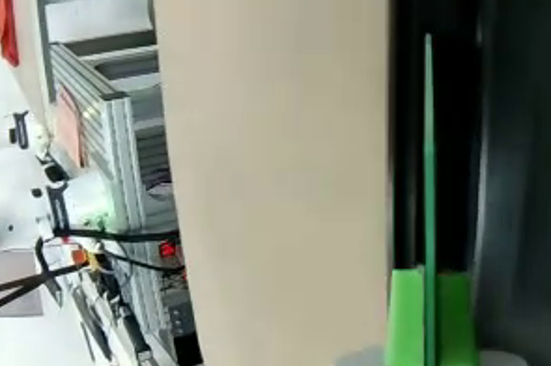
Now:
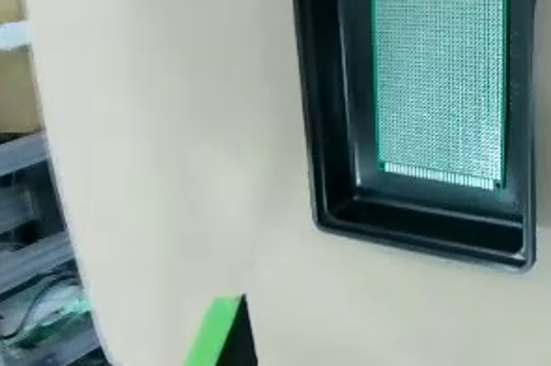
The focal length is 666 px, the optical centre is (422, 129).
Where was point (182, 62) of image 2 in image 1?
[284, 87]
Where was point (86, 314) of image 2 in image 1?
hidden
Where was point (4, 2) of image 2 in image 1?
out of view
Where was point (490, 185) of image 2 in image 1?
out of view
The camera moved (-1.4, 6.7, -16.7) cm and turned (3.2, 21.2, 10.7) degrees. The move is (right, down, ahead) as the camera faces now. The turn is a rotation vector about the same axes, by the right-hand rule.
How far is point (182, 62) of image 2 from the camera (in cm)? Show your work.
Match in image 1: (284, 87)
Lens distortion: too large to triangulate
Depth ≈ 44.9 cm
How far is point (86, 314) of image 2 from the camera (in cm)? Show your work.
Match in image 1: hidden, so can't triangulate
Depth ≈ 189.2 cm
